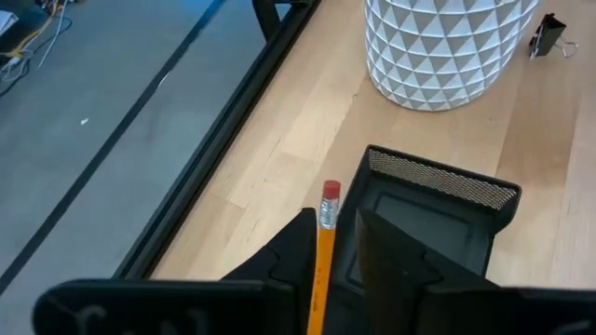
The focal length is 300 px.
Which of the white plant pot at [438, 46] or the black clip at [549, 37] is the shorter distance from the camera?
The white plant pot is the nearer one.

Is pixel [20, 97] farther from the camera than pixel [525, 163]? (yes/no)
Yes.

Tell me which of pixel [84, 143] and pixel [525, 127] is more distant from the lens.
Pixel [84, 143] is further.

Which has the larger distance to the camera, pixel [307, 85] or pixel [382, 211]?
It would be pixel [307, 85].

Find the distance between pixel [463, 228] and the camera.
Somewhere near 23.0 cm.

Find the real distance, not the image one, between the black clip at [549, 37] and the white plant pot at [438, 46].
That's roughly 14.0 cm.

